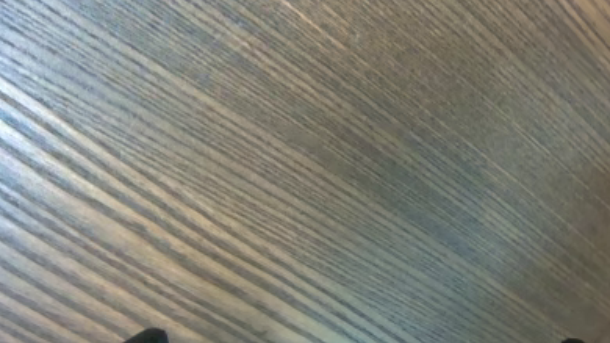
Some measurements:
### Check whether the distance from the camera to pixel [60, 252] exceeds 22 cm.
Nope

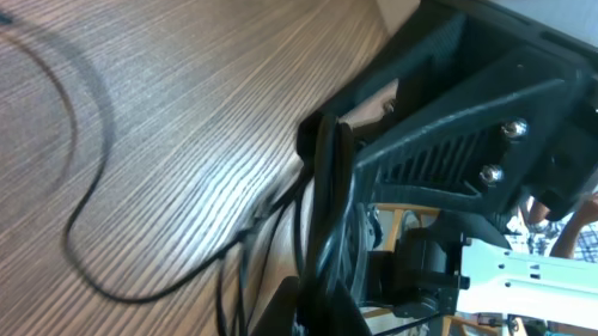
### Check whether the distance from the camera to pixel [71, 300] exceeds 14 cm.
Yep

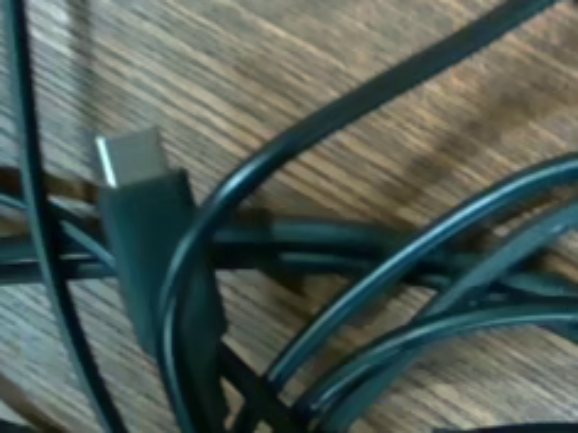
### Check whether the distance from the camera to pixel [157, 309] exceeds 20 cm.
Nope

